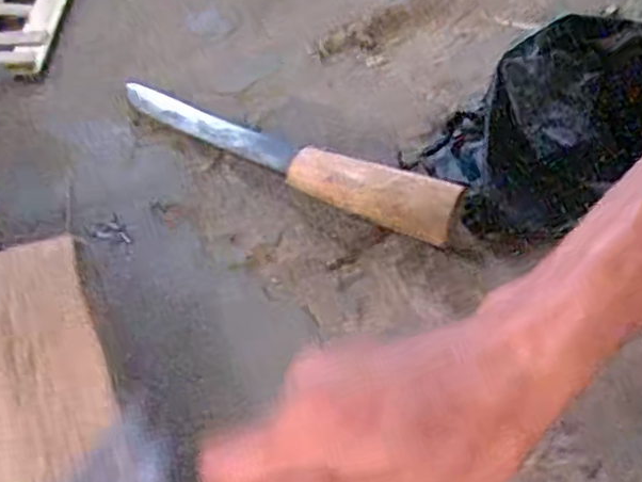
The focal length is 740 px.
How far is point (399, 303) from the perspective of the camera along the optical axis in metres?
0.50

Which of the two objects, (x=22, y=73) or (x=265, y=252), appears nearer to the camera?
(x=265, y=252)

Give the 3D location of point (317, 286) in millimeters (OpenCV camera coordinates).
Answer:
(-2, 31, 504)

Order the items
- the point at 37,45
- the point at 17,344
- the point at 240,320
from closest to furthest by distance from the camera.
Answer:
the point at 17,344 → the point at 240,320 → the point at 37,45

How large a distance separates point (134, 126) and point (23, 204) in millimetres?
109

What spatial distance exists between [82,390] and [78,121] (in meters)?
0.33

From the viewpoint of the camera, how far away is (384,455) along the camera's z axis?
9.52 inches

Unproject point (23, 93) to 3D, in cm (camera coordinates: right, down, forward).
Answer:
(-25.8, -12.8, 65.5)

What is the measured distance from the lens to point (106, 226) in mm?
533

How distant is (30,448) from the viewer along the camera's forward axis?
1.195 feet

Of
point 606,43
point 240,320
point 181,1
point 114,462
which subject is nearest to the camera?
point 114,462

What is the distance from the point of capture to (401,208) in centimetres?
50.1

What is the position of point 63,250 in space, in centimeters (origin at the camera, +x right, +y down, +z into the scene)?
(-15.6, 0.6, 45.6)

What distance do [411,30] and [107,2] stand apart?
0.30m

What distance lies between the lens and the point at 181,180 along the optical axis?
1.844 feet

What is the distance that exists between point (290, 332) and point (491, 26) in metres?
0.42

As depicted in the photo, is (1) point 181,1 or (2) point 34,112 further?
(1) point 181,1

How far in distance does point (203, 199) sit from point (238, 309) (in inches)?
4.26

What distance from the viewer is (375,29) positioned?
0.72 m

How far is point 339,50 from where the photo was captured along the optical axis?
70.4 centimetres

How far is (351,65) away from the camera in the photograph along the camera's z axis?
0.69 metres

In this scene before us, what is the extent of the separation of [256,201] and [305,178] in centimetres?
4.1

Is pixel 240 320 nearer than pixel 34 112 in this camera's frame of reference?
Yes
